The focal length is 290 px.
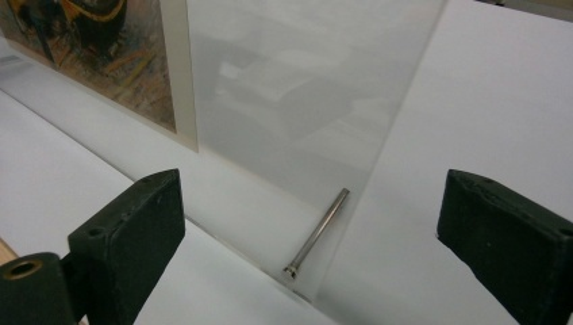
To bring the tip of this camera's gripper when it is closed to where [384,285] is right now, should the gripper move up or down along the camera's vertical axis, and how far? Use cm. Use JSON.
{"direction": "down", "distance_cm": 5.5}

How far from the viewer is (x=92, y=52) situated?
14.4 centimetres

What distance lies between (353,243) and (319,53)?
0.197 meters

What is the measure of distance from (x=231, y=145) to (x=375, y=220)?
0.350ft

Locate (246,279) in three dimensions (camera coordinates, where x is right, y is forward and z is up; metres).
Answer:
(-0.020, 0.147, -0.059)

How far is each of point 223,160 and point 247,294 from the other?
3.48 inches

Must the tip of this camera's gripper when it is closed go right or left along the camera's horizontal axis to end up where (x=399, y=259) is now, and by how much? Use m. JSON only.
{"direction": "right", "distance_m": 0.051}

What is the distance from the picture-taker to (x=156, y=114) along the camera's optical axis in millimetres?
144

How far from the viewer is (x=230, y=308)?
138 mm

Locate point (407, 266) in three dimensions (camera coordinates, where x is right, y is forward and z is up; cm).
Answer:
(6.4, 15.3, -5.4)

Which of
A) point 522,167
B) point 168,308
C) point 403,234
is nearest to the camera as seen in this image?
point 168,308

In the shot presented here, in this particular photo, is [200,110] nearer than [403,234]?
No

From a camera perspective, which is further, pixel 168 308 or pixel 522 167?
pixel 522 167

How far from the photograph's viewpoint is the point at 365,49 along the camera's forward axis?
0.293 metres

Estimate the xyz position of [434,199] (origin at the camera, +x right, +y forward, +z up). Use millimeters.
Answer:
(92, 181, -23)

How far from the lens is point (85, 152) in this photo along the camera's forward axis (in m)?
0.199

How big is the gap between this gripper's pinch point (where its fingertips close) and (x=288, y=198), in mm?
68

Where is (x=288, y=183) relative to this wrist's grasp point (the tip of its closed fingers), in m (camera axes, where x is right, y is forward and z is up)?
(-0.007, 0.074, -0.007)

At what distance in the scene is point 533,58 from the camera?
0.951 ft

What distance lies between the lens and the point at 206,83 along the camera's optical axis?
253 millimetres

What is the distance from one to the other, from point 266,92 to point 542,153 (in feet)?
0.687

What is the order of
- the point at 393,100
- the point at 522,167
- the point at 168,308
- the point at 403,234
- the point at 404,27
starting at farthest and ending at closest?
the point at 404,27 → the point at 393,100 → the point at 522,167 → the point at 403,234 → the point at 168,308

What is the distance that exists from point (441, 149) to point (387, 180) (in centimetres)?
5.3

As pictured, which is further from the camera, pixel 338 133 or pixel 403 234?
pixel 338 133

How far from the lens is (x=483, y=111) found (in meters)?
0.236

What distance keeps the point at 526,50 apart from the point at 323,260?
31.7 cm

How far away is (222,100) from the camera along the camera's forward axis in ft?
0.781
